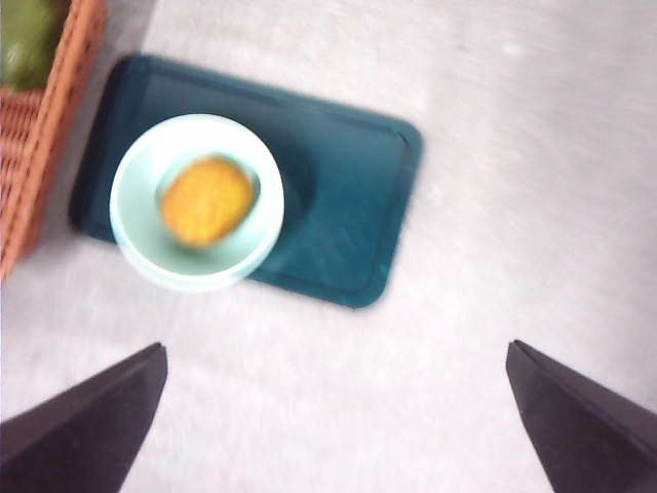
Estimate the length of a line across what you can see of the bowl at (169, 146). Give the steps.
Physical span ≈ 12.0 cm
Opposite edges: (110, 202), (283, 202)
Span in the image = 283 - 110 = 173 px
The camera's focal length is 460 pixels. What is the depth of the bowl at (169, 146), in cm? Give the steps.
Depth = focal length × physical span / span in the image = 460 × 12.0 / 173 = 31.9 cm
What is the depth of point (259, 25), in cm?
39.6
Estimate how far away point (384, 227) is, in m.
0.38
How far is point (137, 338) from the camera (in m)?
0.38
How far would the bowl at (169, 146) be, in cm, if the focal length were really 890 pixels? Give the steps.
Depth = focal length × physical span / span in the image = 890 × 12.0 / 173 = 61.7 cm
